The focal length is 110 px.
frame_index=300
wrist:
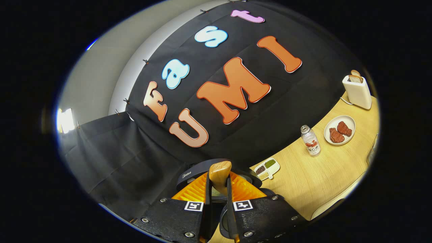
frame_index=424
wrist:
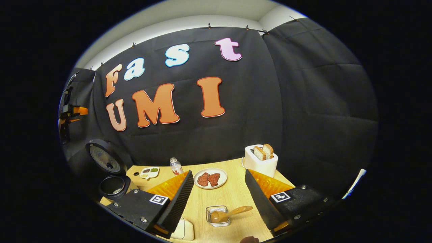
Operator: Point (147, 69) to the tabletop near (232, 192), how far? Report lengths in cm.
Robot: 105.2
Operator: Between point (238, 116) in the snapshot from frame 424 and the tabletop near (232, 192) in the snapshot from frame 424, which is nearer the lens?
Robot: tabletop near (232, 192) in the snapshot from frame 424
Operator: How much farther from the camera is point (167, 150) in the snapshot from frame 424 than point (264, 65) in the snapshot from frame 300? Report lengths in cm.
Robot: 27.3
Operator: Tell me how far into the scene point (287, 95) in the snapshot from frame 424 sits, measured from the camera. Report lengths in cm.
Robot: 67.1
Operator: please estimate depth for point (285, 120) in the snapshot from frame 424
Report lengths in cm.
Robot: 72.4
